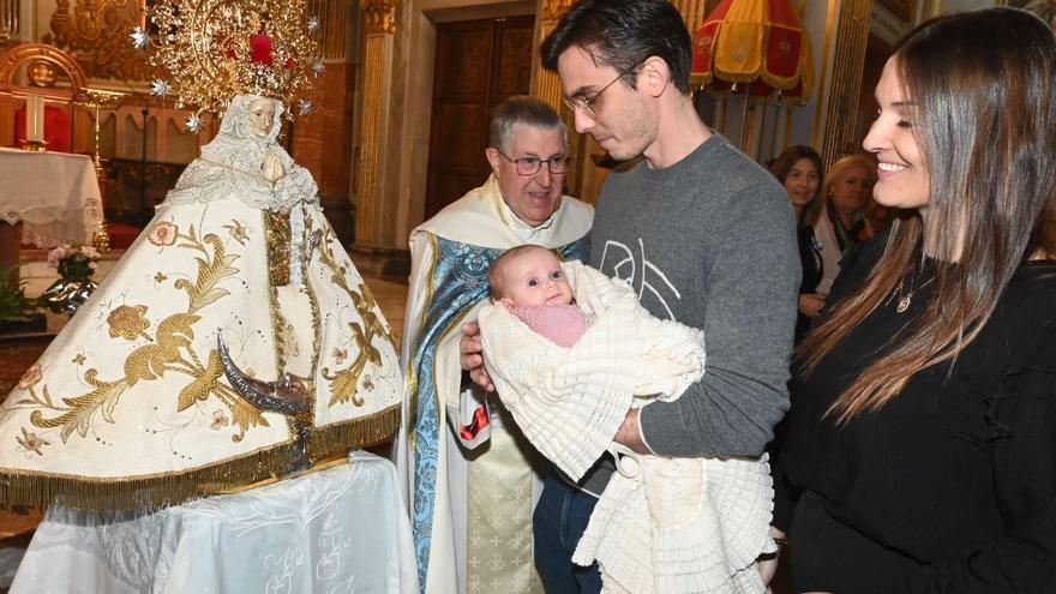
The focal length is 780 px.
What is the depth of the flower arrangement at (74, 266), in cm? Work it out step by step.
Edges: (47, 258), (100, 258)
Real span: about 29.0 cm
Span in the image = 100 - 47 = 53 px
Distance from the camera = focal length * real span / span in the image = 780 * 29.0 / 53 = 426.8 cm
